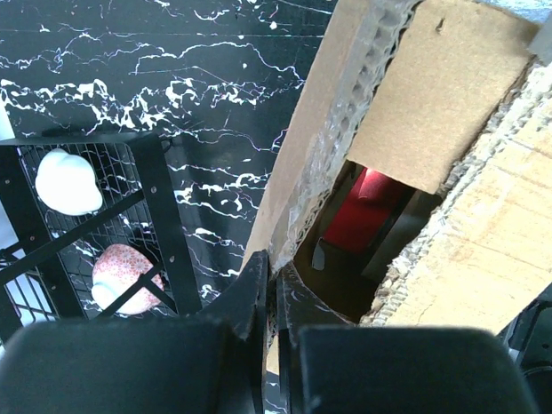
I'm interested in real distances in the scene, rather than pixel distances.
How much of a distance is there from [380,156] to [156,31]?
13.04 inches

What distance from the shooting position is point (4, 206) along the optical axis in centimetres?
51.2

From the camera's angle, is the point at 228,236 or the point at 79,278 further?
the point at 79,278

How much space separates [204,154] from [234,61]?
11.6cm

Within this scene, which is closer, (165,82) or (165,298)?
(165,82)

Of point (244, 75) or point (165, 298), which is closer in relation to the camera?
point (244, 75)

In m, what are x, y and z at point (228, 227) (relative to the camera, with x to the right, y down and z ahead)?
(-0.062, 0.028, 0.461)

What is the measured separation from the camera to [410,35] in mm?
133

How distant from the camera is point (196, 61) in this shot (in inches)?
14.90

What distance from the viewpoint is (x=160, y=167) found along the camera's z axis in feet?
1.373

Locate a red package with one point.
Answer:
[363,214]

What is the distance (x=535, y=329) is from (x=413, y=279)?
27.3 cm

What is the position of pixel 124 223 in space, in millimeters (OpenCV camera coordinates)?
(-236, 26, 539)

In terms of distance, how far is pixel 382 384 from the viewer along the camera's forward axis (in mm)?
32

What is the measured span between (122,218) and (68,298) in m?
0.223

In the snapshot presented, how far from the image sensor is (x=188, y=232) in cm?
49.3

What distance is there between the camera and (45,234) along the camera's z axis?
1.886ft

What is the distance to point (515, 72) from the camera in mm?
130
